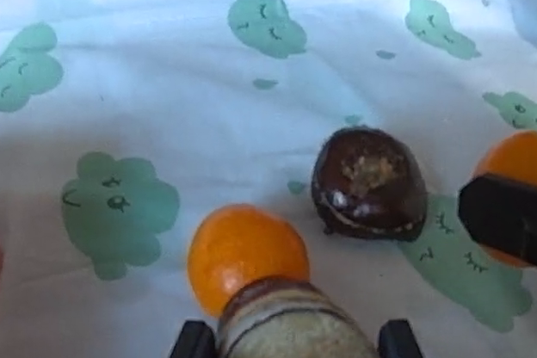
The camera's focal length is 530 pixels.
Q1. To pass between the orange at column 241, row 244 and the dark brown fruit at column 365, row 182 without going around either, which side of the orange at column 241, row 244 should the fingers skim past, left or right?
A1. Right.

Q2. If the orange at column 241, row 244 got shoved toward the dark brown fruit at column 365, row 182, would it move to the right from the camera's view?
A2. Yes.

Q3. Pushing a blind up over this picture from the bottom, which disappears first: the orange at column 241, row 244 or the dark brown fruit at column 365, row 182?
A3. The orange.

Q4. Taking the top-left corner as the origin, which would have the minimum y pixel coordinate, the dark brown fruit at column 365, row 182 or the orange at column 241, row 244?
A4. The dark brown fruit.

